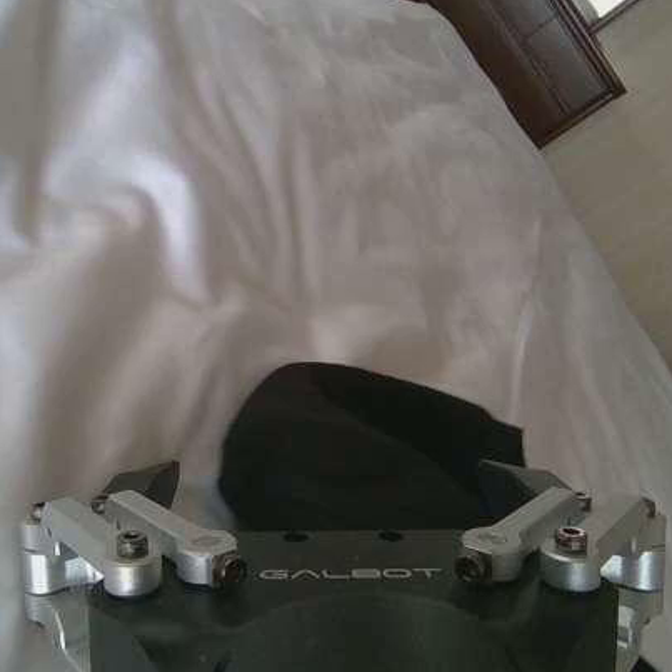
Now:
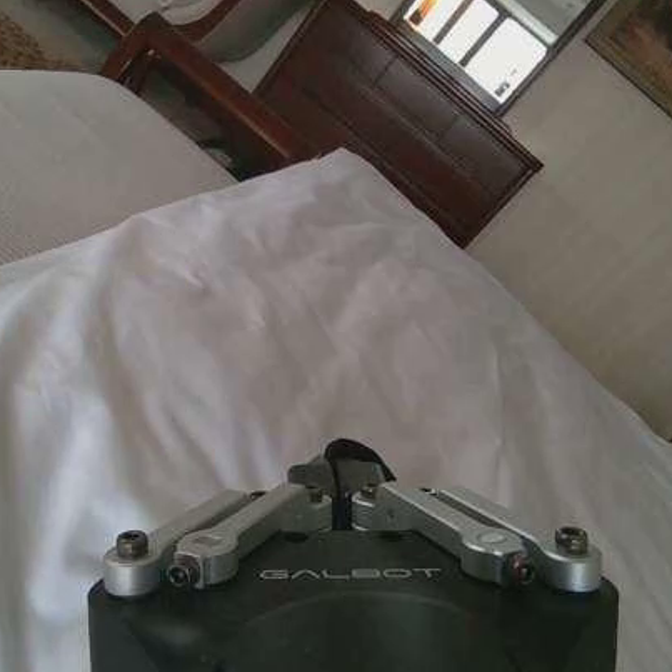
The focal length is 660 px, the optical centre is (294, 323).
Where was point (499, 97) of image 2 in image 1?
[599, 11]
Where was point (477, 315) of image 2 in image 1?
[528, 190]
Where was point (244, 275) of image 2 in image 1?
[311, 43]
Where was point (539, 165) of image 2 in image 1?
[622, 91]
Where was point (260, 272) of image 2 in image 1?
[327, 50]
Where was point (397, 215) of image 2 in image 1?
[470, 78]
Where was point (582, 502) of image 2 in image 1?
[591, 375]
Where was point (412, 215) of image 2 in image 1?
[484, 85]
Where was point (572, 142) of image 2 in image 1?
[662, 77]
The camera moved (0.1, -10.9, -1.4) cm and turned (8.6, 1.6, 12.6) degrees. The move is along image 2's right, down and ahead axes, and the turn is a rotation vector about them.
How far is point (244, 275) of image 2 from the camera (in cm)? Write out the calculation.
In image 1: (311, 43)
Lens distortion: small
Without the rotation = (311, 43) rotated by (-8.6, -1.6, -12.6) degrees = (244, 158)
Parallax in y = 158 - 275 = -117 px
Pixels from centre = 158 - 323 = -165 px
Depth = (focal length * move down - pixels from centre * move ahead) / parallax = (660 * (-10.9) - (-165) * (-1.4)) / (-117) = (-7194 - 231) / (-117) = -7425 / (-117) = 63.5 cm
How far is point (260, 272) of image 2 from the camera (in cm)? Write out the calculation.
In image 1: (327, 50)
Lens distortion: small
Without the rotation = (327, 50) rotated by (-8.6, -1.6, -12.6) degrees = (261, 161)
Parallax in y = 161 - 272 = -111 px
Pixels from centre = 161 - 323 = -162 px
Depth = (focal length * move down - pixels from centre * move ahead) / parallax = (660 * (-10.9) - (-162) * (-1.4)) / (-111) = (-7194 - 226.8) / (-111) = -7420.8 / (-111) = 66.9 cm
